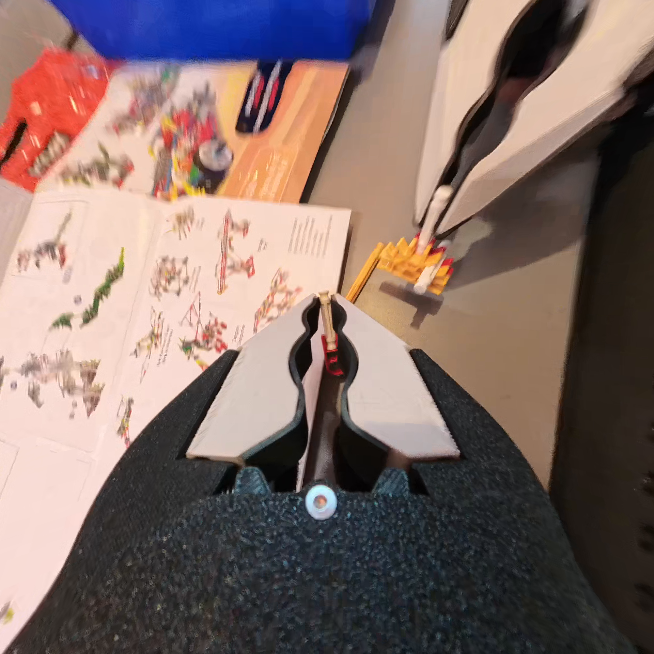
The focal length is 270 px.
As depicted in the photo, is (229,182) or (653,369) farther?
(229,182)

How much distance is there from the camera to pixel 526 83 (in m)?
0.142

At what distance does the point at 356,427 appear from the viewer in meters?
0.069

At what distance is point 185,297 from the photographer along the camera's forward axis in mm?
184

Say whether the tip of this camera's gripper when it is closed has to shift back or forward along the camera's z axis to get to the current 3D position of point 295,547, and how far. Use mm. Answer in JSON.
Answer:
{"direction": "back", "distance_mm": 106}

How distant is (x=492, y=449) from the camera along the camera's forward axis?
6.4 cm

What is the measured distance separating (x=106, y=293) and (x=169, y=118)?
16.6 cm

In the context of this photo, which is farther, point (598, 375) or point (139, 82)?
point (139, 82)

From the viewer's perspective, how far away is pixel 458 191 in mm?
114

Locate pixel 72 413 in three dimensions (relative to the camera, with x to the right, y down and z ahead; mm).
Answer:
(-179, 61, 193)

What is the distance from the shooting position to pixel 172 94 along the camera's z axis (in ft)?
0.810

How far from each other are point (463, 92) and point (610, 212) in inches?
4.62

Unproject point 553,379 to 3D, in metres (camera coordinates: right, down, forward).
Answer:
(0.124, 0.029, 0.150)

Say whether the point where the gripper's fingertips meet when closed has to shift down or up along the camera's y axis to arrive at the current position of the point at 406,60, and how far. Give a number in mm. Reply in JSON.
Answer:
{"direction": "up", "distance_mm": 195}

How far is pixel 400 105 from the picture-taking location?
0.684 feet

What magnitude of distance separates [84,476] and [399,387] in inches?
8.82

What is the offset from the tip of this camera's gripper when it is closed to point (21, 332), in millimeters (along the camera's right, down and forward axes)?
(-236, 20, 61)

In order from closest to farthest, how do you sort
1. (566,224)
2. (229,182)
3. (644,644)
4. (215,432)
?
(215,432) < (644,644) < (566,224) < (229,182)

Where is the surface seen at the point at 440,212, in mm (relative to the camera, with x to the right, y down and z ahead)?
(50, -51, 121)

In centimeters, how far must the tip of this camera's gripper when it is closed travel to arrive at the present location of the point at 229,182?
13.1

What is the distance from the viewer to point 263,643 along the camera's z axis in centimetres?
3.7

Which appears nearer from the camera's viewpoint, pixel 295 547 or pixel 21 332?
pixel 295 547

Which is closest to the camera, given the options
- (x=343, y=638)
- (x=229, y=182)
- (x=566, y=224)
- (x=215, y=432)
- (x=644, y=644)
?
(x=343, y=638)

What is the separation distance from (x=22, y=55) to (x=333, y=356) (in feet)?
1.697

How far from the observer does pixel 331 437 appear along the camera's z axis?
16.3cm

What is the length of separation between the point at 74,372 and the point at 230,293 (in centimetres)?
13.1

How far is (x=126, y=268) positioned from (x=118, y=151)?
0.125m
